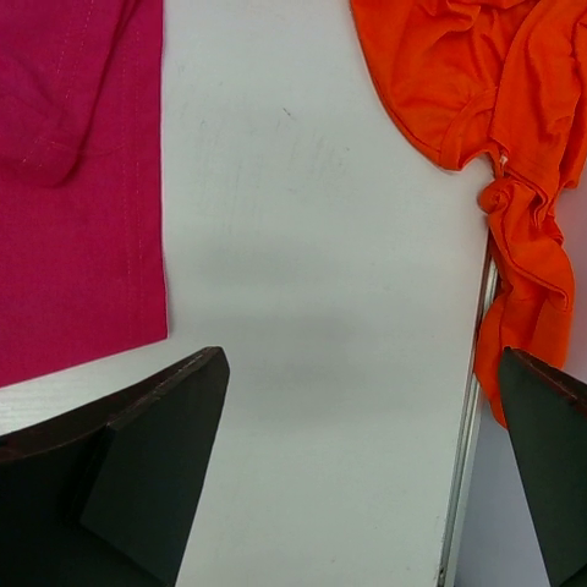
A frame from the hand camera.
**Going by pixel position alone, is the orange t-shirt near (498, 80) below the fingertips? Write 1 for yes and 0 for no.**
0

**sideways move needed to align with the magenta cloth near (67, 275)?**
left 6.2 in

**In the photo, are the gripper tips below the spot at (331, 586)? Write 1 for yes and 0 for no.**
0

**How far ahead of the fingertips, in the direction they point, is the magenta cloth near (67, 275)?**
~3.6 in

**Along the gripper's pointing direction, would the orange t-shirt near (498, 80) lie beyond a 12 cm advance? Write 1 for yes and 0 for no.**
1

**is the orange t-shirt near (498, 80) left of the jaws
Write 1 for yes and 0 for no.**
0

